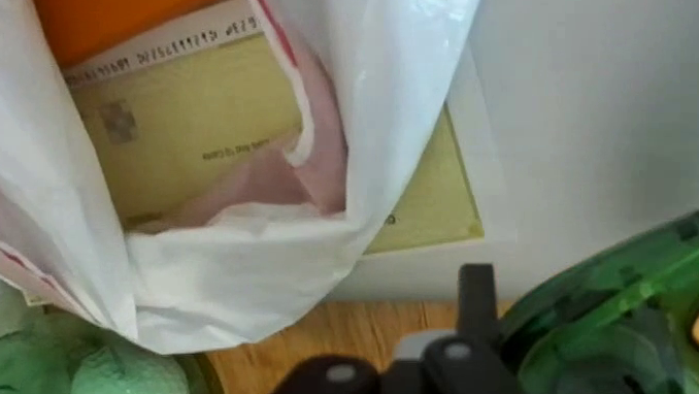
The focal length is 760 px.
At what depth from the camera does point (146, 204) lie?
290 millimetres

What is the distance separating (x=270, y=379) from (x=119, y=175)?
10.0 centimetres

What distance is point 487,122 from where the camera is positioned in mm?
215

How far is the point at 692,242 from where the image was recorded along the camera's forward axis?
0.490ft

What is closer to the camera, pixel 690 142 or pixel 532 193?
pixel 690 142

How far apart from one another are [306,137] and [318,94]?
0.50 inches

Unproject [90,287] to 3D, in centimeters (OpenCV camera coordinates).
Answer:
(-8.2, 2.9, 26.0)

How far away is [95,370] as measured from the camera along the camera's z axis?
11.96 inches

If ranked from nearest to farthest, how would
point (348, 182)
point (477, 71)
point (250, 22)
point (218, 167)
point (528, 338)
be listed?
point (528, 338) < point (348, 182) < point (477, 71) < point (250, 22) < point (218, 167)

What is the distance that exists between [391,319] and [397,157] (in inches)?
3.70

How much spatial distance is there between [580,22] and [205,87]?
125 millimetres

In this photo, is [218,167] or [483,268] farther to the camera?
[218,167]

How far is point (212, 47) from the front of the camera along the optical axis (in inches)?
9.89

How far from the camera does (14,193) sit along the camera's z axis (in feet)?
0.825

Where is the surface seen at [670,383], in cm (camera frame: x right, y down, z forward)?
(6.7, 3.9, 14.9)

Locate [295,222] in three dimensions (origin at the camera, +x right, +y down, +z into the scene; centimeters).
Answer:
(-1.4, 0.7, 20.6)

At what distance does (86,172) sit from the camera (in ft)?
0.818

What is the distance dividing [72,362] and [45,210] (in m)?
0.086

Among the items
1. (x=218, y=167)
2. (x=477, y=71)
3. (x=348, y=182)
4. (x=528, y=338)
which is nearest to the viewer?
(x=528, y=338)

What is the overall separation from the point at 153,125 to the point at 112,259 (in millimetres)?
49

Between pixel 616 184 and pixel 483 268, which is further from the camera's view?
pixel 616 184

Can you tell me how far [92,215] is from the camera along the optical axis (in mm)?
251

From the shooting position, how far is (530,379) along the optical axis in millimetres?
153
